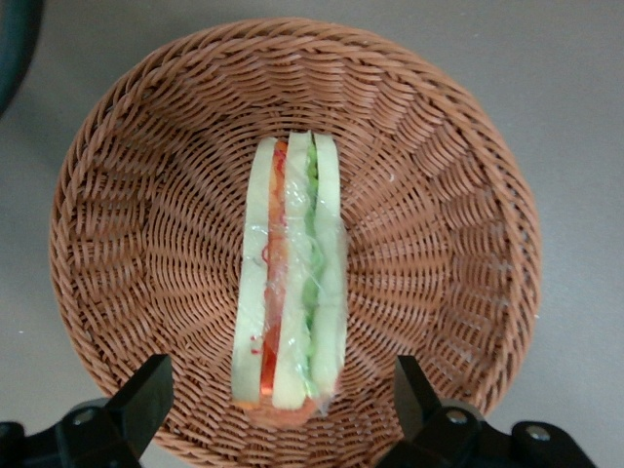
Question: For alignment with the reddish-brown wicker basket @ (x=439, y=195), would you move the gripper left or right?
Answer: right

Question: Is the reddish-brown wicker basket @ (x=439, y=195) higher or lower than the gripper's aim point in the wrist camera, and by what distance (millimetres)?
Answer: up by 66

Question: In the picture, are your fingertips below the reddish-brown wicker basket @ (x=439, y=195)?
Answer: yes

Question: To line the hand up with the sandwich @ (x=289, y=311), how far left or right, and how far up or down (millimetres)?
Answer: right by 1, up by 19

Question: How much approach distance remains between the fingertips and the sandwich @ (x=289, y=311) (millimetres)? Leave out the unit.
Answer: 9

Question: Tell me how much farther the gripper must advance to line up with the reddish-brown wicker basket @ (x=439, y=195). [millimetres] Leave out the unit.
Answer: 87

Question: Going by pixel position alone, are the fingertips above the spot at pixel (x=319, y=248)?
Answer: no

